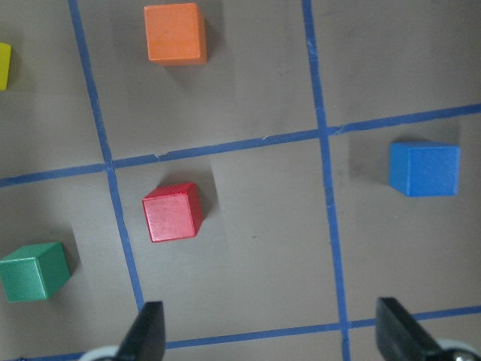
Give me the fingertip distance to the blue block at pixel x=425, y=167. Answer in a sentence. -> From the end effector fingertips to the blue block at pixel x=425, y=167 it is 25.5 centimetres.
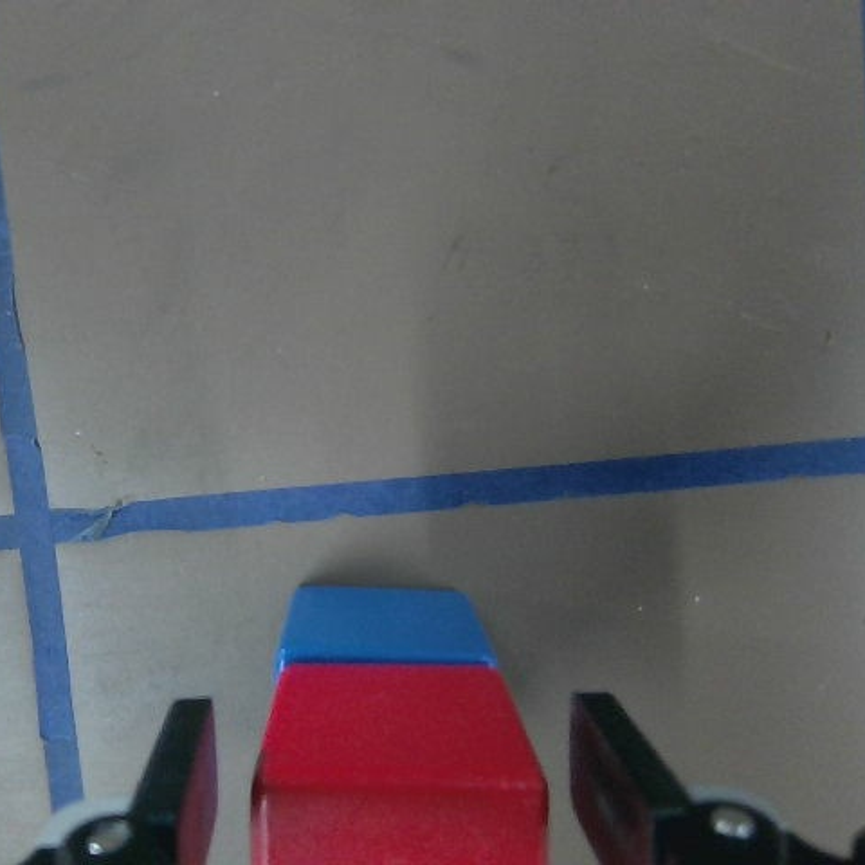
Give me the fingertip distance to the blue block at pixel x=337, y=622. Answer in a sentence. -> From the end effector fingertips to the blue block at pixel x=337, y=622 it is 4.7 centimetres.
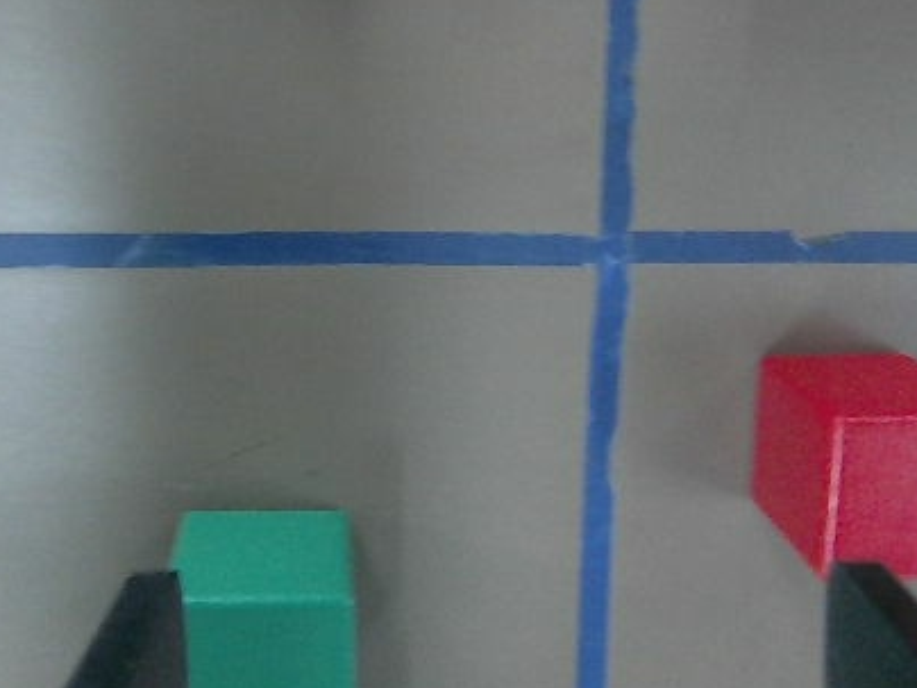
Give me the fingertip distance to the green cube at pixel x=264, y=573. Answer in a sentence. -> From the end effector fingertips to the green cube at pixel x=264, y=573 it is 13.8 centimetres.
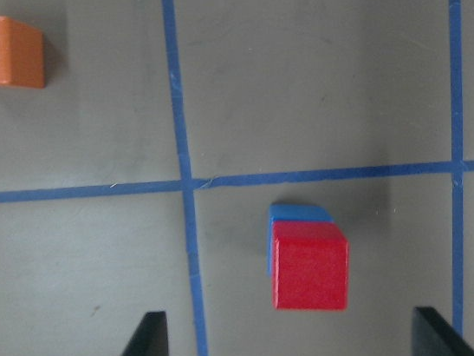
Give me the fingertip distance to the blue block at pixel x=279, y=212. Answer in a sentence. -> From the end effector fingertips to the blue block at pixel x=279, y=212 it is 16.9 centimetres.
